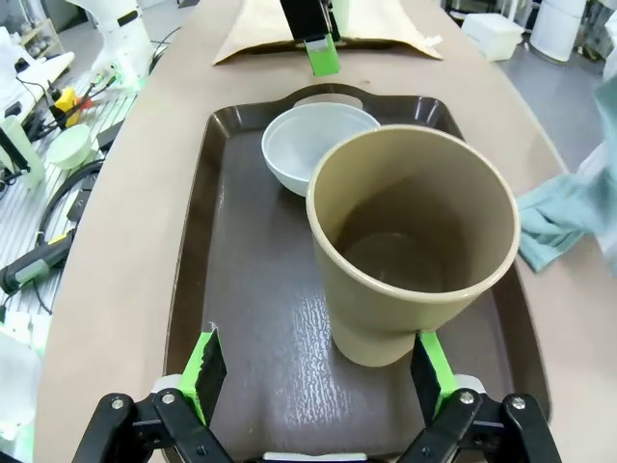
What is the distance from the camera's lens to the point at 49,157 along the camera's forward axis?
57.3 centimetres

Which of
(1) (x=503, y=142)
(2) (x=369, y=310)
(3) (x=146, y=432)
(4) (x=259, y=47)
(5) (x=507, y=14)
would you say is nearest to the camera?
(3) (x=146, y=432)

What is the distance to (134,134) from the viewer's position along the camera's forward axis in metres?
0.427

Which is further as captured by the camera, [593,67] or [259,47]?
[593,67]

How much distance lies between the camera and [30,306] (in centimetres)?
44.8

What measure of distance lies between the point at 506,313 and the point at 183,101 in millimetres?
479

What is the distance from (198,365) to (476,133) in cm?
40.7

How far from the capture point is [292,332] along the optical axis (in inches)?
10.57

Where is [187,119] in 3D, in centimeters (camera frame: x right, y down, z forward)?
(-16.9, -16.2, 43.2)

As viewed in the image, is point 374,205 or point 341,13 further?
point 341,13

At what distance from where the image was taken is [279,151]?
323 mm

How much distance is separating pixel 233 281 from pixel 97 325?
0.468ft

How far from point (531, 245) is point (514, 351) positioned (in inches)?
4.29

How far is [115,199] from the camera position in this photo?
363 mm

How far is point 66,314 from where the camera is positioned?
0.938 ft

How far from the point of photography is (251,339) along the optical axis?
26.7cm

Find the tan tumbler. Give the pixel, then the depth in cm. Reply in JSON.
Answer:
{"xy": [415, 242], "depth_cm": 21.3}

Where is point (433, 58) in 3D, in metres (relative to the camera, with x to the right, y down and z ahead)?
(0.195, -0.294, 0.493)
